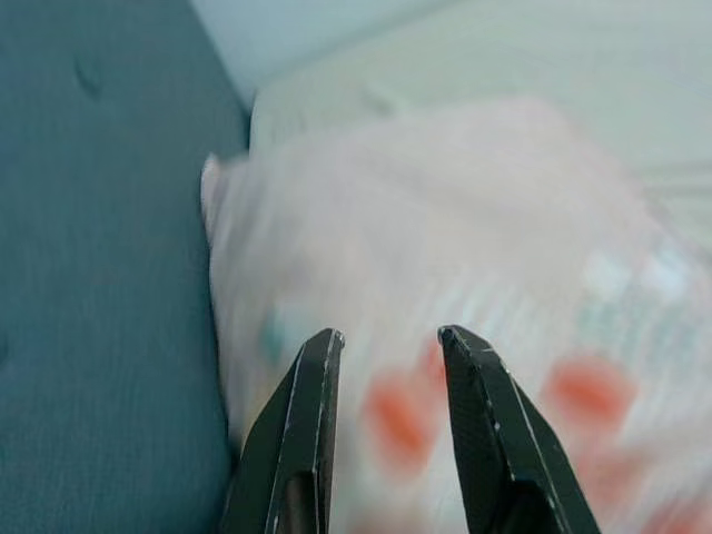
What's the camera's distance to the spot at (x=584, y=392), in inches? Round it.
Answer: 9 inches
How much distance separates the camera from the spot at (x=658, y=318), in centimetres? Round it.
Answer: 24 centimetres
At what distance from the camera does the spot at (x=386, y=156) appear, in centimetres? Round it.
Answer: 38 centimetres
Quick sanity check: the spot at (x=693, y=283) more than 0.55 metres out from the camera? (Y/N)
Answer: N
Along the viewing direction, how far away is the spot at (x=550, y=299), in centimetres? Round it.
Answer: 26 centimetres
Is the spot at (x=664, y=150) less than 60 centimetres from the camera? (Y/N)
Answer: Y
